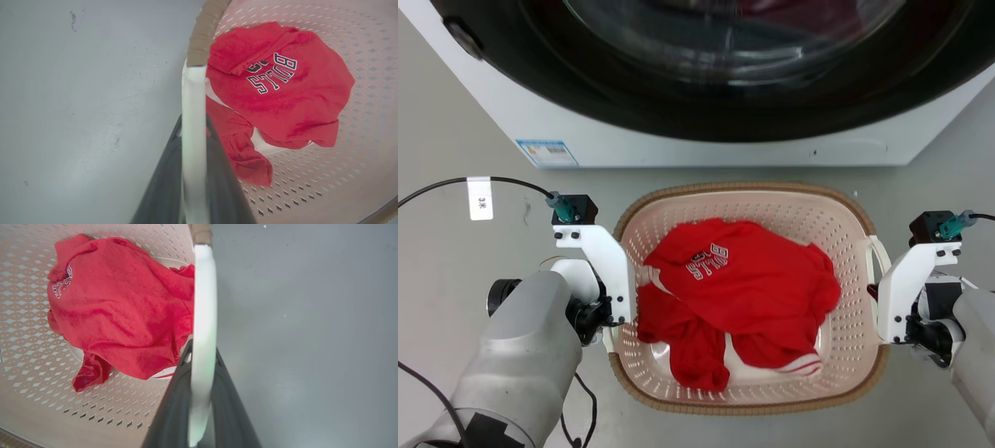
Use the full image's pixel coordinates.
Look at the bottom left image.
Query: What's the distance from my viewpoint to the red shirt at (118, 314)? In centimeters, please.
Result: About 19.5 centimeters.
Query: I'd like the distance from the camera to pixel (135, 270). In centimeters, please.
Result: Pixel (135, 270) sits about 19.2 centimeters away.
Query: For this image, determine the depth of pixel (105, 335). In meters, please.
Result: The camera is 0.205 meters from pixel (105, 335).
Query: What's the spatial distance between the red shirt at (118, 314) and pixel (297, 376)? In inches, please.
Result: Somewhere around 12.9 inches.
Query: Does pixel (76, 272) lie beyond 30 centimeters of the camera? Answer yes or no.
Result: No
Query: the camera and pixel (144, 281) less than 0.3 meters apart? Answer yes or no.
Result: Yes
